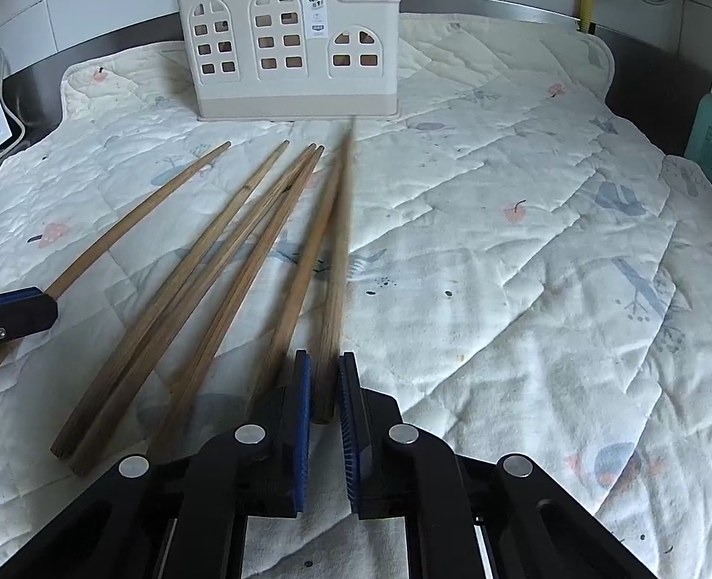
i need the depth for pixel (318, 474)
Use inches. The depth is 4.1 in.
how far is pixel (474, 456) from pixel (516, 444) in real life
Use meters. It comes to 0.015 m.
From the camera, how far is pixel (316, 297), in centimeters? The depth is 15.4 cm.
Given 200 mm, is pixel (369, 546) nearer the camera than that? Yes
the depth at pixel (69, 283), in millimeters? Depth: 159 mm.
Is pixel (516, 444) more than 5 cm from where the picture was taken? Yes
